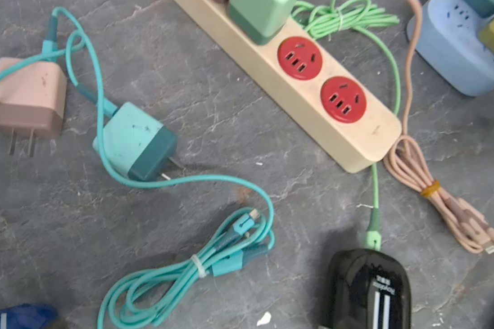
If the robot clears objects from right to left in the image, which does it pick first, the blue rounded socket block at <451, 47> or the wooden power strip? the blue rounded socket block
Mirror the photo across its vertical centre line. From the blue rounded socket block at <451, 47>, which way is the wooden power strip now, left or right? right
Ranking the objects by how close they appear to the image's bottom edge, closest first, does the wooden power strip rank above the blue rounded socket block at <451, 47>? yes
